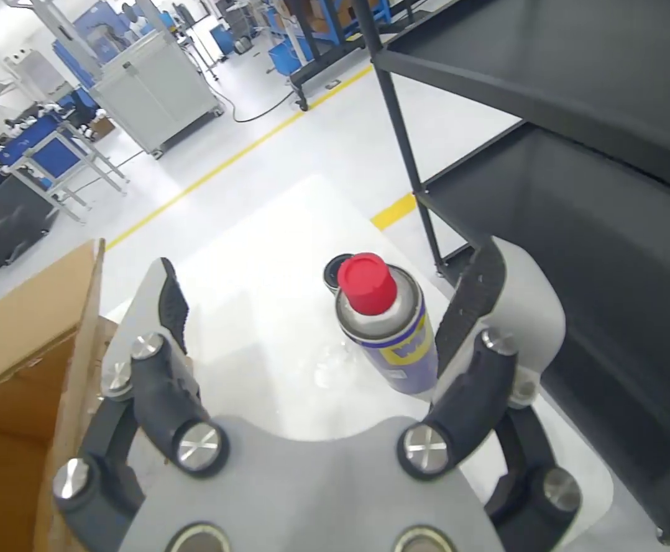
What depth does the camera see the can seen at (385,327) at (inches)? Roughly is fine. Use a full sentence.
The can seen at (385,327) lies at roughly 8 inches from the camera.
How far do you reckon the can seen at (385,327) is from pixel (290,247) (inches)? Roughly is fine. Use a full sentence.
A straight line from the can seen at (385,327) to pixel (290,247) would be 13 inches long.
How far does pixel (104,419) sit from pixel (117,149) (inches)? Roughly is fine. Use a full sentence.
The segment joining pixel (117,149) and pixel (104,419) has a length of 201 inches.
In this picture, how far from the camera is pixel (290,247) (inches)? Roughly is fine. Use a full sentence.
The picture puts pixel (290,247) at a depth of 20 inches.
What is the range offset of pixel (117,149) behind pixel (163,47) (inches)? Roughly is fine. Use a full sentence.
With pixel (163,47) set to zero depth, pixel (117,149) sits at 53 inches.
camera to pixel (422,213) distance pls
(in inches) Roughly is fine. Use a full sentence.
Pixel (422,213) sits 31 inches from the camera.
